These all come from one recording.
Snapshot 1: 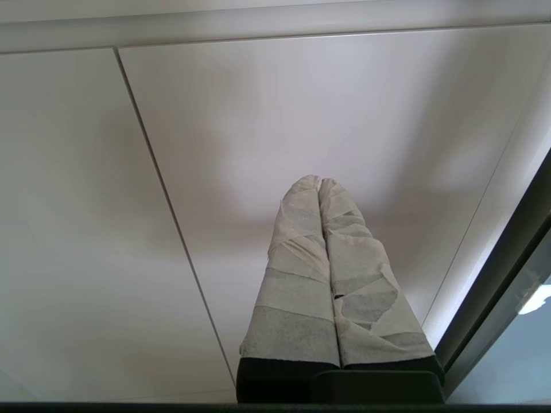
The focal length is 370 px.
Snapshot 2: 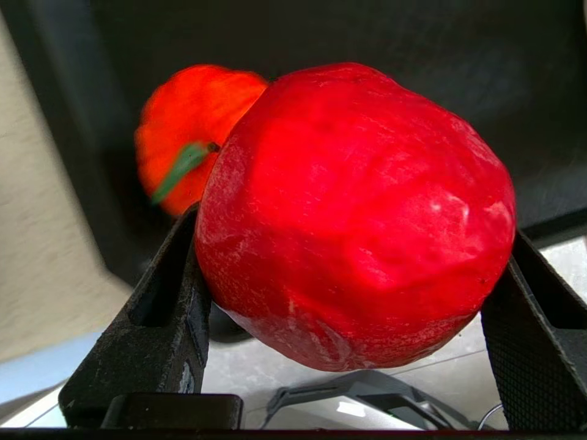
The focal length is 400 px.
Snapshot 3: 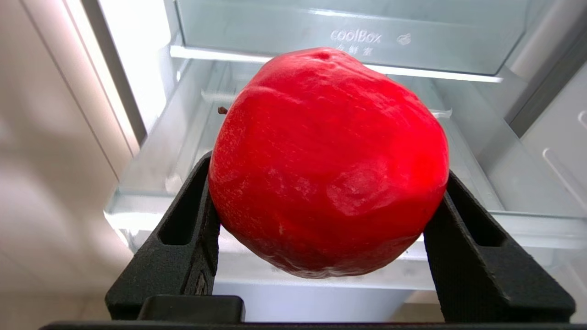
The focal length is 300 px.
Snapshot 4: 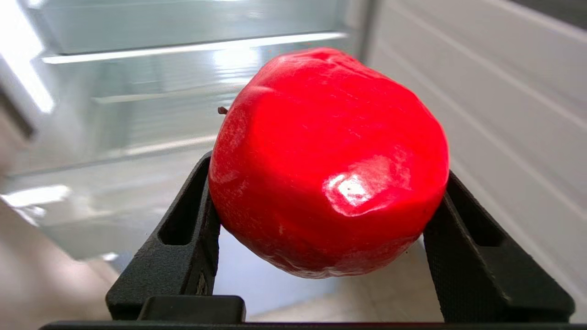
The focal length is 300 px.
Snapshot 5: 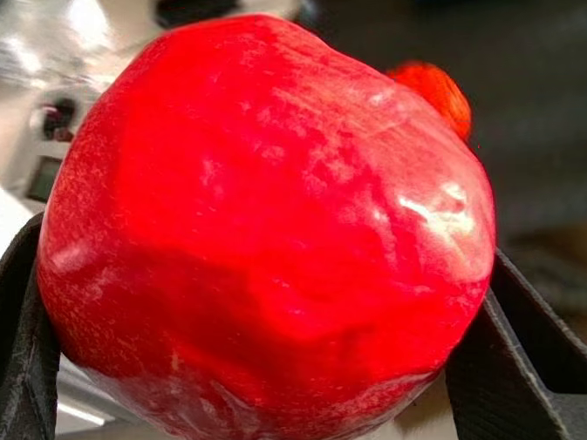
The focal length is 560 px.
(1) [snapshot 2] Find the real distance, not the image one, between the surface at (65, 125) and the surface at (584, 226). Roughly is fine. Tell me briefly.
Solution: The straight-line distance between the surface at (65, 125) and the surface at (584, 226) is 12 inches.
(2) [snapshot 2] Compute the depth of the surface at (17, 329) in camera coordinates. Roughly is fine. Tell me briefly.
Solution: Seen from the camera, the surface at (17, 329) lies at a depth of 12 inches.
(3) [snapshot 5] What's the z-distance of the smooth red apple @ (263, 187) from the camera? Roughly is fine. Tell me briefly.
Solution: The distance between the lens and the smooth red apple @ (263, 187) is 3 inches.
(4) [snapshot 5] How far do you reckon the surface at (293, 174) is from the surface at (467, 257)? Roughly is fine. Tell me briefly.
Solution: As the crow flies, the surface at (293, 174) to the surface at (467, 257) is 1 inch.
